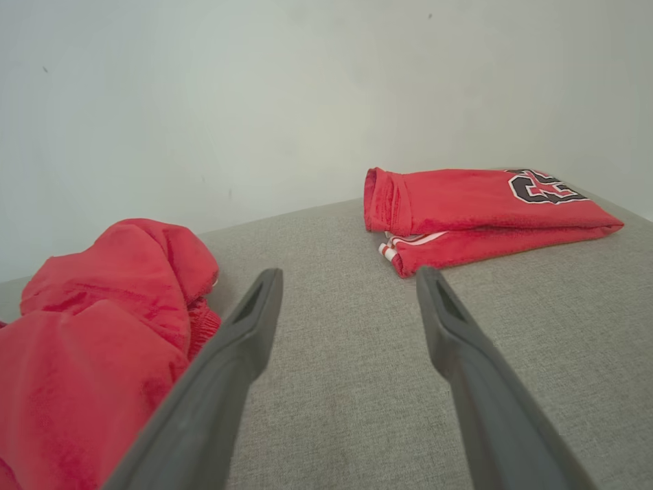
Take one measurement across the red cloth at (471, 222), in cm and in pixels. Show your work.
Real size ≈ 22.6 cm
Edge pixels: (365, 222), (622, 224)
Size in the image = sqrt((622 - 365)^2 + (224 - 222)^2) = 257 px
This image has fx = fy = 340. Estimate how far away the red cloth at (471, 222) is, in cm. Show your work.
Distance from the camera = focal length * real size / size in the image = 340 * 22.6 / 257 = 29.9 cm
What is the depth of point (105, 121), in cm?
51.6
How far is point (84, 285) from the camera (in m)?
0.217
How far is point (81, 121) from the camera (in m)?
0.509
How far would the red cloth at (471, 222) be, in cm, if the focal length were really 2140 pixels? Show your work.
Distance from the camera = focal length * real size / size in the image = 2140 * 22.6 / 257 = 188.2 cm
